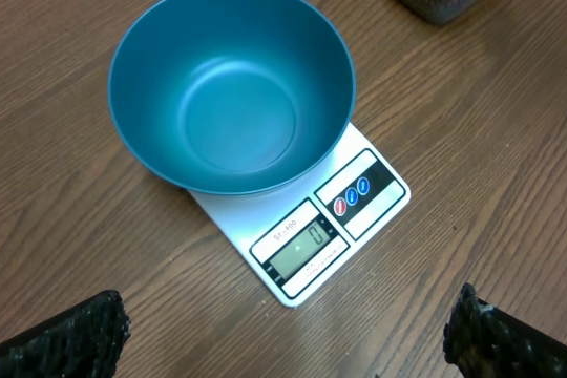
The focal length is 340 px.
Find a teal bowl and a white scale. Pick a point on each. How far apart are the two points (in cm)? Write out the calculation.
Teal bowl: pixel (232, 80), depth ≈ 30.2 cm
White scale: pixel (297, 227), depth ≈ 28.7 cm
Difference in the image plane ≈ 14.1 cm
Depth difference = 30.2 - 28.7 = 1.5 cm
Distance = sqrt(difference in the image plane^2 + depth difference^2) = sqrt(14.1^2 + 1.5^2) = 14.2 cm
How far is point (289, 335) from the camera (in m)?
0.28
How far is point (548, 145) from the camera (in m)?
0.35
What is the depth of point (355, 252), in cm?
29.0
